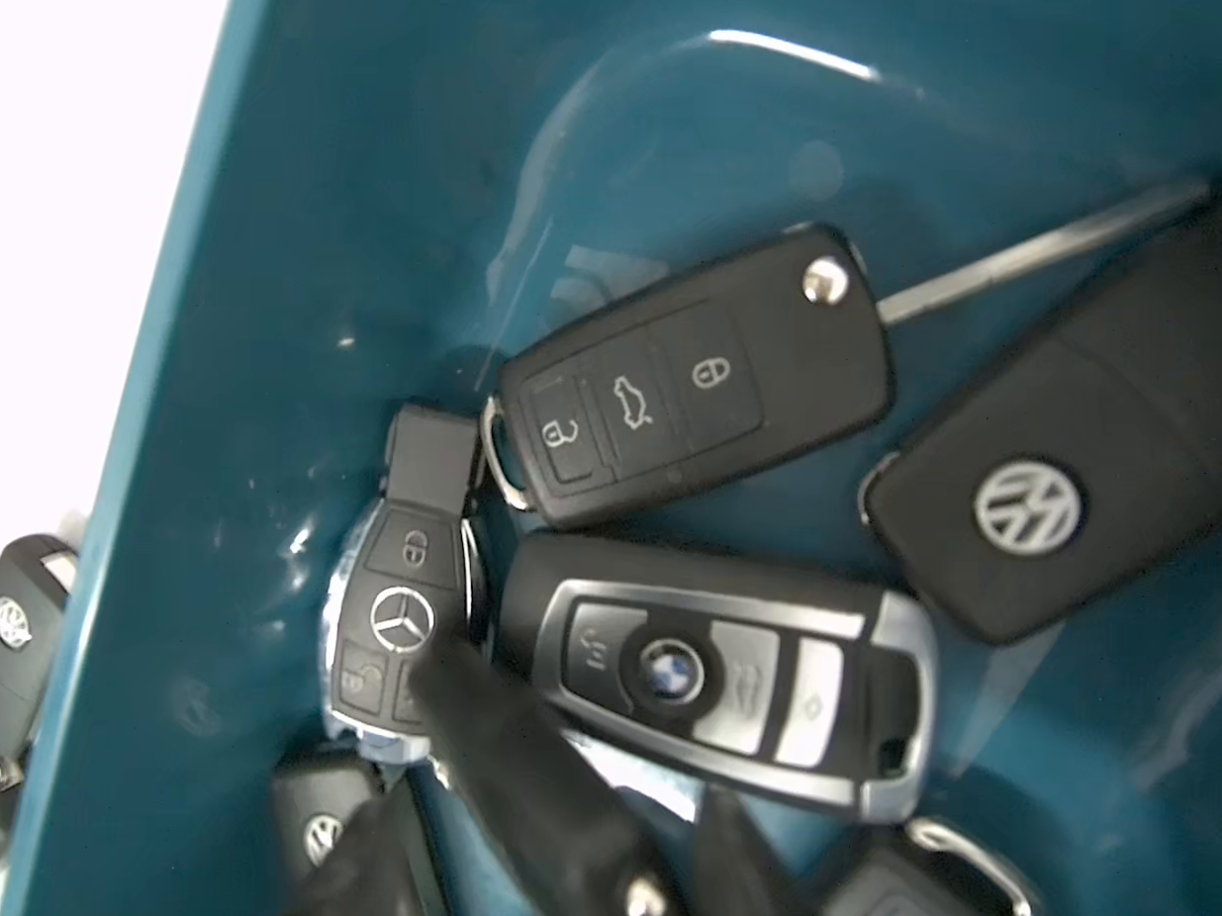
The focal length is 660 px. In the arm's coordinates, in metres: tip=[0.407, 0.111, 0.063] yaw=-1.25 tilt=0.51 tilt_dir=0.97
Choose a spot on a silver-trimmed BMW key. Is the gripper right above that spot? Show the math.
Silver-trimmed BMW key: pixel (717, 678)
Going straight down, the gripper lands at: (544, 836)
Error right in the picture: about 0.022 m
Error up in the picture: about 0.015 m
Picture right, in the arm's axes = (cos(yaw), sin(yaw)) = (cos(-1.25), sin(-1.25)) = (0.315, -0.949)
Picture up, in the arm's axes = (-sin(yaw), cos(yaw)) = (0.949, 0.315)
Move = error right * picture right + error up * picture up = 0.022 * (0.315, -0.949) + 0.015 * (0.949, 0.315) = (0.021, -0.016) m
New position = tip + move = (0.407, 0.111) + (0.021, -0.016) = (0.428, 0.095) m
Length of the move = sqrt(0.021^2 + (-0.016)^2) = 0.026 m
Lined up (within 0.02 m)? 0.026 >= 0.02, so no
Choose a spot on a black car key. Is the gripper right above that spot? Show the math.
Black car key: pixel (564, 821)
Going straight down, the gripper lands at: (544, 836)
Error right in the picture: about 0.006 m
Error up in the picture: about 0.009 m
Picture right, in the arm's axes = (cos(yaw), sin(yaw)) = (cos(-1.25), sin(-1.25)) = (0.315, -0.949)
Picture up, in the arm's axes = (-sin(yaw), cos(yaw)) = (0.949, 0.315)
Move = error right * picture right + error up * picture up = 0.006 * (0.315, -0.949) + 0.009 * (0.949, 0.315) = (0.010, -0.003) m
New position = tip + move = (0.407, 0.111) + (0.010, -0.003) = (0.417, 0.108) m
Length of the move = sqrt(0.010^2 + (-0.003)^2) = 0.010 m
Lined up (within 0.02 m)? 0.010 < 0.02, so yes
